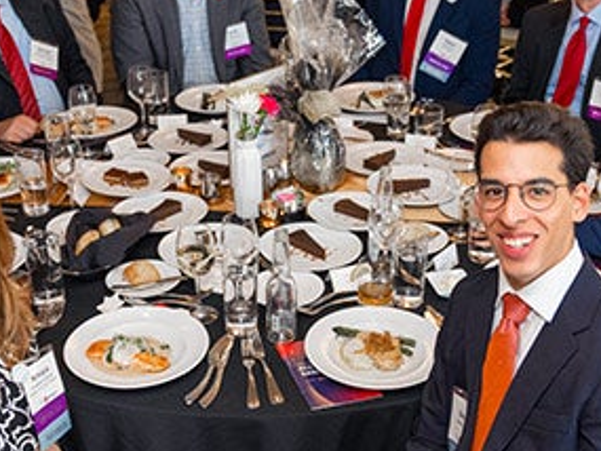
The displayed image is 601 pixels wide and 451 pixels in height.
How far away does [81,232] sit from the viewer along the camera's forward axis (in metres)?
2.61

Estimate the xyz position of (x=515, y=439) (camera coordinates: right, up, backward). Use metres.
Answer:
(0.39, -0.38, -1.75)

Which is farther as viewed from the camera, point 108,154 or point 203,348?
point 108,154

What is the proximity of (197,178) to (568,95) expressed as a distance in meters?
1.67

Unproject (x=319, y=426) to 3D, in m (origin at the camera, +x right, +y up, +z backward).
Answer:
(0.04, -0.42, -2.03)

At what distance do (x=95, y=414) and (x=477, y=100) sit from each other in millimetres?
2659

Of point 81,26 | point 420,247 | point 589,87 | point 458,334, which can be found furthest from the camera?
point 81,26

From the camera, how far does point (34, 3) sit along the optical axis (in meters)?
3.93

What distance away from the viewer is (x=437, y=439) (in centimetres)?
199

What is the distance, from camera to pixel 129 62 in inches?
161

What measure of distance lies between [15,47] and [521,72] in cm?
200

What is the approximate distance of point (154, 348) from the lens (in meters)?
2.20

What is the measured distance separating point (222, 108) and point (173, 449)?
6.11 feet

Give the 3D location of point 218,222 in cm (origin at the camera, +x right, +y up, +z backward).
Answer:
(-23, 1, -278)

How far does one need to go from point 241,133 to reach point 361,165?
0.56 metres

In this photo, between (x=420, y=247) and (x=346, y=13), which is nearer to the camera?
(x=420, y=247)

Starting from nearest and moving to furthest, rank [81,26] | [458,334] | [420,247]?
[458,334] → [420,247] → [81,26]

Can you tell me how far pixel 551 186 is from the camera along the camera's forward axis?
1.79 metres

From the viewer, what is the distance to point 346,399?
6.71ft

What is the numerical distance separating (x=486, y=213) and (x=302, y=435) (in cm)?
61

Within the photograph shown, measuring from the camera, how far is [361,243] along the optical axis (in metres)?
2.64

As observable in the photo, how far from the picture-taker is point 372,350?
2.18 m

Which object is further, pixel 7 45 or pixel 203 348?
pixel 7 45
